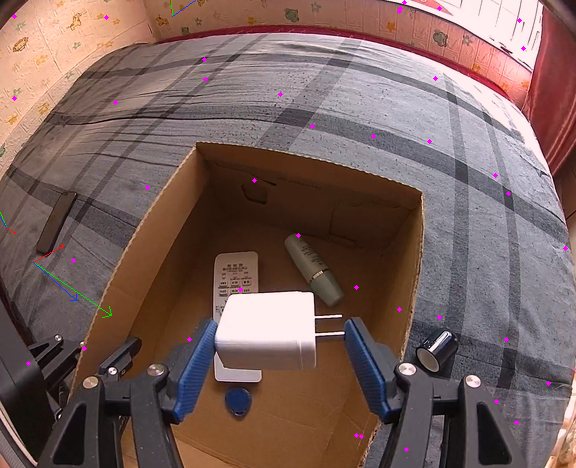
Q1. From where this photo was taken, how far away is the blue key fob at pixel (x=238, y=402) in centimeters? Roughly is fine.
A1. ~19 cm

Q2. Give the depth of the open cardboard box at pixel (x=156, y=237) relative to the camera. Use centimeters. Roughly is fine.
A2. ~19 cm

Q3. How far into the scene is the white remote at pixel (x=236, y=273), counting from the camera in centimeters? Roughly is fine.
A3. ~24 cm

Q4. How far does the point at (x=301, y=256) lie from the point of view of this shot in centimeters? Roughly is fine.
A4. ~25 cm

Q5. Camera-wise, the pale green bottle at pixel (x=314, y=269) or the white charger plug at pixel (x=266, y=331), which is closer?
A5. The white charger plug

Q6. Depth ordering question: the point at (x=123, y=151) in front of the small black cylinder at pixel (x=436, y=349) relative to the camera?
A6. No

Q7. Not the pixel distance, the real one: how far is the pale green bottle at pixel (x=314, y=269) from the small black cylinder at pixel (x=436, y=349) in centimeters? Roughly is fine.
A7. ~15 cm

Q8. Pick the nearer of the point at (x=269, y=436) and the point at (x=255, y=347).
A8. The point at (x=255, y=347)

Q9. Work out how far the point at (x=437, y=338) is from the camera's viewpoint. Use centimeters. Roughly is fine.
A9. ~19 cm

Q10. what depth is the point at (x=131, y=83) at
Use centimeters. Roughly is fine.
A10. ~62 cm

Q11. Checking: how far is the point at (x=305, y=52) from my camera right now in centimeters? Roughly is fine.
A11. ~56 cm

